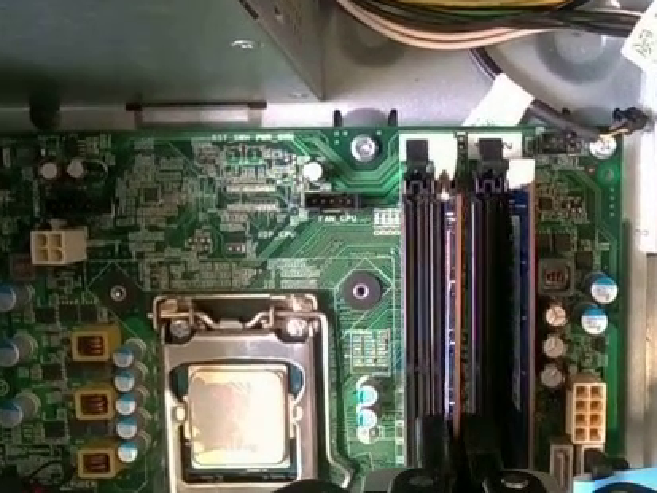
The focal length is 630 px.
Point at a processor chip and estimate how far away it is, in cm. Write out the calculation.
Location: (239, 422)
Opposite edges: (235, 365), (240, 468)
Span in pixels = √((240 − 235)² + (468 − 365)²) = 103 px
Real span ≈ 3.3 cm
Distance = focal length × real span ÷ span in pixels = 630 × 3.3 ÷ 103 = 20.2 cm
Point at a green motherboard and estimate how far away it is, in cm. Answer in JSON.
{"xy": [66, 261], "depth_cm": 18.2}
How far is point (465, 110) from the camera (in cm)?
19.8
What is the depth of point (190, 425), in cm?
19.2
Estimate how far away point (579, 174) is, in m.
0.192
